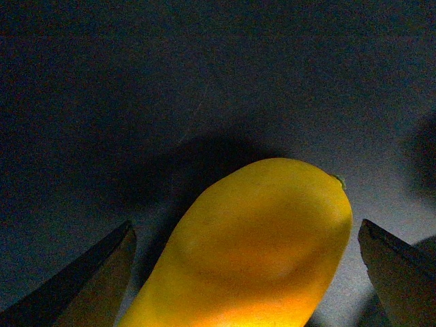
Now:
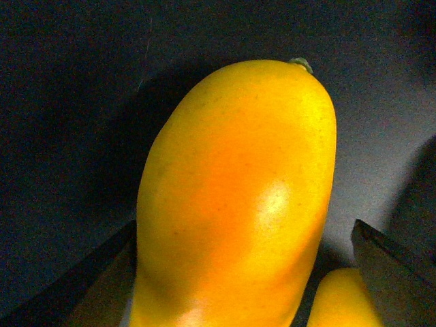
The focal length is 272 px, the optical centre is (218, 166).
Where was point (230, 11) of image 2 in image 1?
[280, 102]
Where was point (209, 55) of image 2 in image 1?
[254, 133]
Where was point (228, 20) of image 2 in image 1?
[277, 109]
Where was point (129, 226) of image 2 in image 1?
on the gripper
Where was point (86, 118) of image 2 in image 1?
[134, 156]
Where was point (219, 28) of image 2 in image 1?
[268, 113]
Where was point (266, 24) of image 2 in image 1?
[306, 121]
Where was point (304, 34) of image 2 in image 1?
[335, 137]
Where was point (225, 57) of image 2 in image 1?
[267, 138]
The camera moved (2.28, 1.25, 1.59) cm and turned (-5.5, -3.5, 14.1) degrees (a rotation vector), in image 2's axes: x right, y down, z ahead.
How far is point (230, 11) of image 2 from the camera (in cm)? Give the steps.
Match in image 1: (280, 102)
Lens distortion: small
With the camera's turn undone = (280, 102) rotated by (5.5, 3.5, -14.1) degrees = (278, 57)
Disparity in x = 278 - 230 = 48 px
Pixels from centre = 278 - 218 = 60 px
Depth = (focal length * move right - pixels from centre * move ahead) / disparity = (272 * 2.28 - 60 * 1.59) / 48 = (620.16 - 95.4) / 48 = 524.76 / 48 = 10.9 cm
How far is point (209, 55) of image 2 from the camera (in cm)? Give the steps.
Match in image 1: (254, 133)
Lens distortion: small
With the camera's turn undone = (254, 133) rotated by (5.5, 3.5, -14.1) degrees = (259, 96)
Disparity in x = 259 - 209 = 50 px
Pixels from centre = 259 - 218 = 41 px
Depth = (focal length * move right - pixels from centre * move ahead) / disparity = (272 * 2.28 - 41 * 1.59) / 50 = (620.16 - 65.19) / 50 = 554.97 / 50 = 11.1 cm
